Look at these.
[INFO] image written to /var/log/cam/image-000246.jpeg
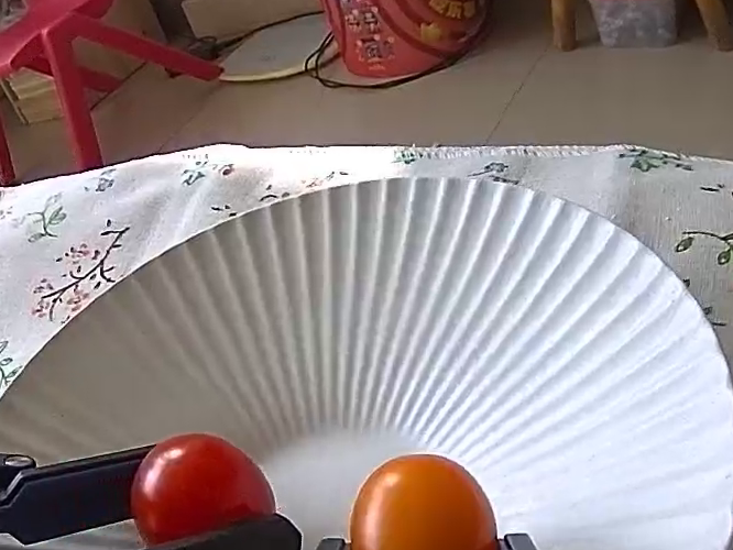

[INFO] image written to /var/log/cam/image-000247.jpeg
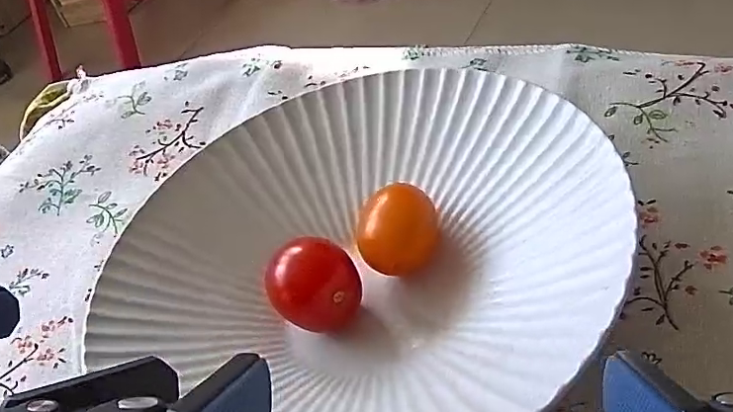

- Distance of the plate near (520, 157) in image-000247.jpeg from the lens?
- Approximately 28.7 cm.
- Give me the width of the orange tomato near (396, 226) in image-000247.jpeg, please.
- Something like 3.4 cm.
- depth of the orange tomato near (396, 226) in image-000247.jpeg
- Roughly 27.2 cm.
